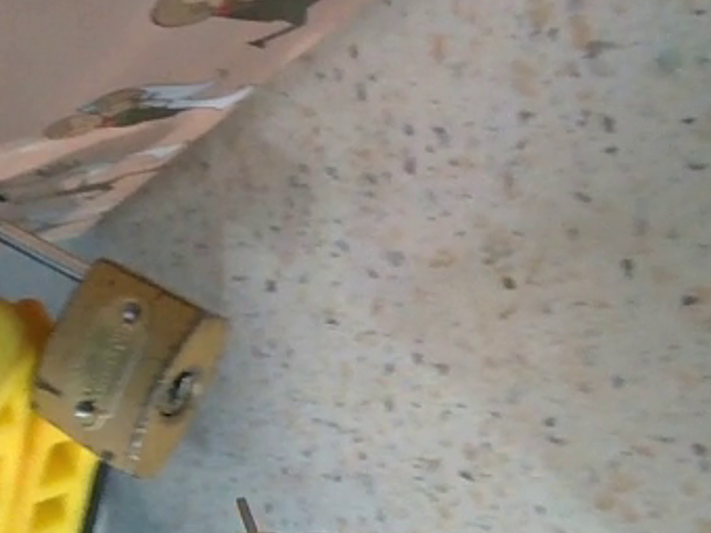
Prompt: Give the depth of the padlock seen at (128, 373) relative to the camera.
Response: 0.129 m

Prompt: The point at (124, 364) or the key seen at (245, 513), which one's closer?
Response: The point at (124, 364)

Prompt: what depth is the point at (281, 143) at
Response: 0.172 m

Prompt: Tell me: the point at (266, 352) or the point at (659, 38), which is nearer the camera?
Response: The point at (659, 38)

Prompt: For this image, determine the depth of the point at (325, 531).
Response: 0.200 m

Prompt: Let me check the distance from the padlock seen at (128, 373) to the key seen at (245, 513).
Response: 0.121 m

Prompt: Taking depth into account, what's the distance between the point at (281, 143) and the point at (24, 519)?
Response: 0.090 m

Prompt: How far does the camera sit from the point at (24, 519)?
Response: 0.147 m

